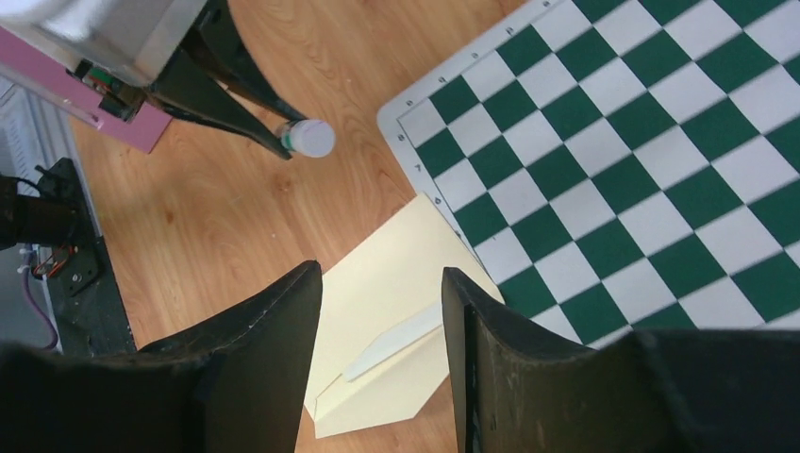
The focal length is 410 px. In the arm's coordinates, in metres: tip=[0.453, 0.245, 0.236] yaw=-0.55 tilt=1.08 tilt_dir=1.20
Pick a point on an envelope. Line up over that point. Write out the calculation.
Envelope: at (378, 362)
Going straight down, the gripper lands at: (471, 285)
Offset right in the image ~ -0.087 m
Offset up in the image ~ -0.070 m
Image right, in the arm's axes = (cos(yaw), sin(yaw)) = (cos(-0.55), sin(-0.55)) = (0.853, -0.523)
Image up, in the arm's axes = (-sin(yaw), cos(yaw)) = (0.523, 0.853)
Move = offset right * image right + offset up * image up = -0.087 * (0.853, -0.523) + (-0.070) * (0.523, 0.853) = (-0.111, -0.014) m
Target = tip + move = (0.453, 0.245) + (-0.111, -0.014) = (0.342, 0.231) m
Distance to move = sqrt((-0.111)**2 + (-0.014)**2) = 0.112 m
Already lined up (within 0.02 m)? 0.112 >= 0.02, so no
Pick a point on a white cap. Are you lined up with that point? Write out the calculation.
White cap: at (312, 136)
Going straight down, the gripper lands at: (471, 285)
Offset right in the image ~ -0.052 m
Offset up in the image ~ 0.074 m
Image right, in the arm's axes = (cos(yaw), sin(yaw)) = (cos(-0.55), sin(-0.55)) = (0.853, -0.523)
Image up, in the arm's axes = (-sin(yaw), cos(yaw)) = (0.523, 0.853)
Move = offset right * image right + offset up * image up = -0.052 * (0.853, -0.523) + 0.074 * (0.523, 0.853) = (-0.006, 0.090) m
Target = tip + move = (0.453, 0.245) + (-0.006, 0.090) = (0.447, 0.335) m
Distance to move = sqrt((-0.006)**2 + 0.090**2) = 0.090 m
Lined up (within 0.02 m)? 0.090 >= 0.02, so no
